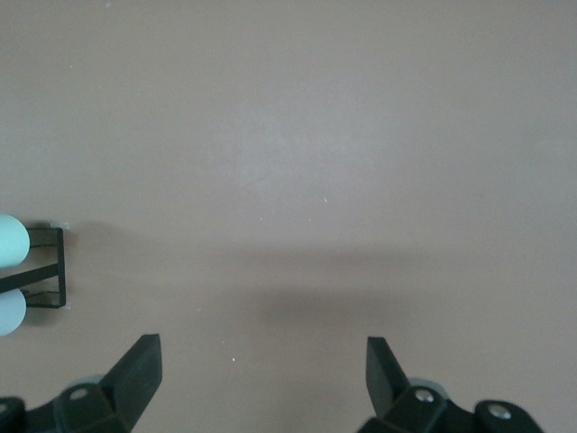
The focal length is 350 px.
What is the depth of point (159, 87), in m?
0.541
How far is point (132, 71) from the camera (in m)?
0.541
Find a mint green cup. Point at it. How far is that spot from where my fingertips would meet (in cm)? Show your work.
Where the fingertips would meet: pixel (267, 345), depth ≈ 16.4 cm
Mint green cup: pixel (11, 240), depth ≈ 46.8 cm
Forward = object depth - fingertip depth = 46.8 - 16.4 = 30.4 cm
Right of the fingertips ≈ -36.8 cm
Down from the fingertips ≈ -2.9 cm
Straight-line distance = √(forward² + right² + down²) = √(30.4² + (-36.8)² + (-2.9)²) = 47.8 cm
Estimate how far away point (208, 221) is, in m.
0.555
